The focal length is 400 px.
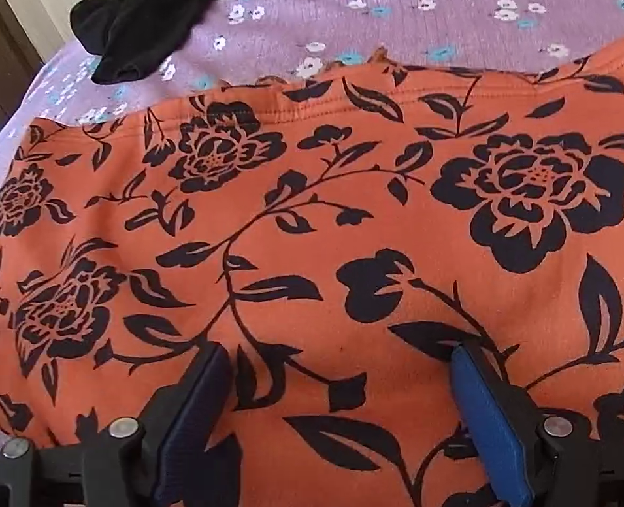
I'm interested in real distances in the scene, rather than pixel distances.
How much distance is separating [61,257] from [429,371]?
0.653ft

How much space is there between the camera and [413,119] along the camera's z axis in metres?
0.194

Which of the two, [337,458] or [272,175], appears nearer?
[337,458]

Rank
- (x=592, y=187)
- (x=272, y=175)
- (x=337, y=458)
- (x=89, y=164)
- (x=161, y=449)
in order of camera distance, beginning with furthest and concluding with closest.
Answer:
1. (x=89, y=164)
2. (x=272, y=175)
3. (x=592, y=187)
4. (x=337, y=458)
5. (x=161, y=449)

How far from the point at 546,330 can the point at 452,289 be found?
0.109 feet

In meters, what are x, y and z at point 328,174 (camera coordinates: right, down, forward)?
(0.007, -0.036, 0.182)

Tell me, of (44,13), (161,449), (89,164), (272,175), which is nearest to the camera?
(161,449)

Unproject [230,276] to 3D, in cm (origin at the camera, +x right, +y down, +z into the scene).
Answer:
(-3.1, 0.9, 15.0)

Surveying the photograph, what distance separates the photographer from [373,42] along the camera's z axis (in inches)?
11.83

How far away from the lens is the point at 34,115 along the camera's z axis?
509 mm

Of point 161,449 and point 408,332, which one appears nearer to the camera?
point 161,449

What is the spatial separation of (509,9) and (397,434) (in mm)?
367

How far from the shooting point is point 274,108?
0.229 m

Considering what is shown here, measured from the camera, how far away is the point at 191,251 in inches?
6.77

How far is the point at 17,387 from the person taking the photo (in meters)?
0.143

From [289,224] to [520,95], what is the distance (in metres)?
0.135

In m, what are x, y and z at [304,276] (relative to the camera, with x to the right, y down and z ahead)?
(-0.003, 0.008, 0.136)

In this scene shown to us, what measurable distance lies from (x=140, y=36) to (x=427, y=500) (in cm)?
54.9

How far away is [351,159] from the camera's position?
0.613ft

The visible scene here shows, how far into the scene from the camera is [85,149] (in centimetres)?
27.6

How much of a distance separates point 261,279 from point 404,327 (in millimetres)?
55

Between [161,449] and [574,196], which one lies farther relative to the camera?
[574,196]

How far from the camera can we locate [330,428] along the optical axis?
9.9 cm
